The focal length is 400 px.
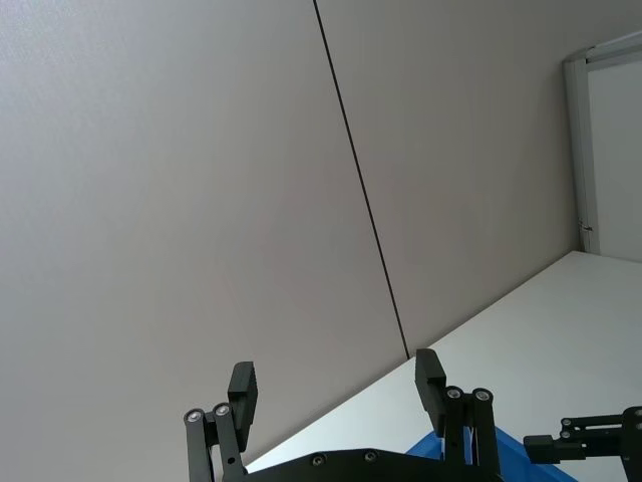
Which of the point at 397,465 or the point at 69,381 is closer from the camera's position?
the point at 397,465

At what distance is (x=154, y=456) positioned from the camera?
1.456ft

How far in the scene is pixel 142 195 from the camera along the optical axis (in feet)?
1.328

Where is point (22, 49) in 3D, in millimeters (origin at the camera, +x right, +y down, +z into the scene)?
(-264, -163, 344)

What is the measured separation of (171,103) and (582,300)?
0.652 meters

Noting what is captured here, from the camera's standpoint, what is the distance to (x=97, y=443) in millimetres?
413

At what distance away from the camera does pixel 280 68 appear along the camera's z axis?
45.6cm

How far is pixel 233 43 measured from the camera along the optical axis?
428 mm

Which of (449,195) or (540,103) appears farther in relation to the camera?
(540,103)

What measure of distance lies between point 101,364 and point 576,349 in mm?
584

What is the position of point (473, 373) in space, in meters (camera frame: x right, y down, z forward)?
(0.207, 0.189, 0.539)

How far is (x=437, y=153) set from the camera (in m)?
0.579

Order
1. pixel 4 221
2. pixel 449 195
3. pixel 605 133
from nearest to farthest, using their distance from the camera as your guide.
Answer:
1. pixel 4 221
2. pixel 449 195
3. pixel 605 133

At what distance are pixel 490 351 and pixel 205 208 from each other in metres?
0.441

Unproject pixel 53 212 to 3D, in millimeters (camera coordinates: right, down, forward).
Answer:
(-254, -21, 370)

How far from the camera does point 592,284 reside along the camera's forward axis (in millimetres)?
648

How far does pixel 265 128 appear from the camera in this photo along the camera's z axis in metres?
0.456

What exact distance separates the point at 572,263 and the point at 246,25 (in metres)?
0.680

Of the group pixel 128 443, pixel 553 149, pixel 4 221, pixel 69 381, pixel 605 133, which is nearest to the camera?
pixel 4 221

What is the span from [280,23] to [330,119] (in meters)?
0.122

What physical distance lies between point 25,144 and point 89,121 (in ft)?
0.187

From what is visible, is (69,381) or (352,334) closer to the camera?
(69,381)

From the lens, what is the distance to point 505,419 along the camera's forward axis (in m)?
0.459
